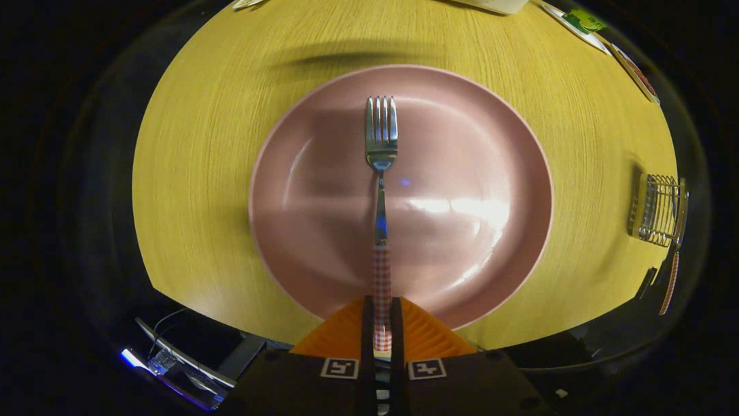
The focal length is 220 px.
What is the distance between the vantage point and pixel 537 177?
0.13m

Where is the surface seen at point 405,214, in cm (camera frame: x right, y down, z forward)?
(2.5, 0.5, 15.5)

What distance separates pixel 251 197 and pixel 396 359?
13.6 centimetres

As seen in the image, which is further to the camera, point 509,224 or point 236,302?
point 236,302

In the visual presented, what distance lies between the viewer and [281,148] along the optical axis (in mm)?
140

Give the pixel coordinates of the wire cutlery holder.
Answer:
(657, 210)

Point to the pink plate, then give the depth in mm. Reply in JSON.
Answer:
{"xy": [328, 164], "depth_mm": 150}

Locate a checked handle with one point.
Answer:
(670, 285)

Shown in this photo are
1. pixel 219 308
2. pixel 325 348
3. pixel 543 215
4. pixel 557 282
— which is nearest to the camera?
pixel 325 348

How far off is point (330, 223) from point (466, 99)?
0.14 m

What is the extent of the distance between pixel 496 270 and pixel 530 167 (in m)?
0.10

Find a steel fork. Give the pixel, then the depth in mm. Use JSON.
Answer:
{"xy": [380, 164], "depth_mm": 143}

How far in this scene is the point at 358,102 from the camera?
138 millimetres

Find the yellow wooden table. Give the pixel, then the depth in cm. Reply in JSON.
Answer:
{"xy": [205, 164], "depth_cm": 16.8}

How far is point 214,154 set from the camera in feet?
0.54

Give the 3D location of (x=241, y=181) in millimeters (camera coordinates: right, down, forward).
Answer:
(-110, -27, 167)

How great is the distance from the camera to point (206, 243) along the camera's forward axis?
18.0cm

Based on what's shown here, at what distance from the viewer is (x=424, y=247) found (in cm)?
15.7

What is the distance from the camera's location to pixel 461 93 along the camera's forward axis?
128mm

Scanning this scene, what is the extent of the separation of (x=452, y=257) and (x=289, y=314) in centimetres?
16.1

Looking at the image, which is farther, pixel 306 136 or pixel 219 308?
pixel 219 308

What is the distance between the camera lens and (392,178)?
152 mm
